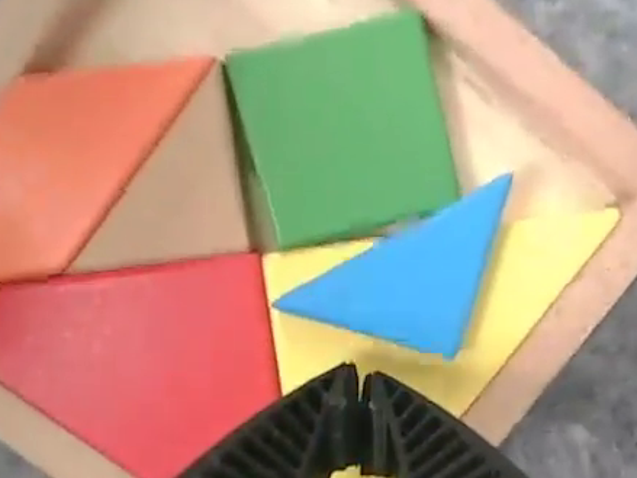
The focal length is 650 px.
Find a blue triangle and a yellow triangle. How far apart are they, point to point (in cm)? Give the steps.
Blue triangle: at (411, 285), depth ≈ 12.1 cm
Yellow triangle: at (549, 259), depth ≈ 12.7 cm
Gap in the image plane ≈ 2.7 cm
Depth gap = 12.7 − 12.1 = 0.6 cm
Straight-line distance = √(gap in the image plane² + depth gap²) = √(2.7² + 0.6²) = 2.8 cm
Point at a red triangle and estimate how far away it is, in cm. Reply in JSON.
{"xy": [122, 356], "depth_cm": 12.3}
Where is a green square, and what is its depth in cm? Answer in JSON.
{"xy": [341, 128], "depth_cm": 11.9}
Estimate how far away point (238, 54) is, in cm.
11.6
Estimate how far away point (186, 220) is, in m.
0.120
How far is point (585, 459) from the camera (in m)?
0.142
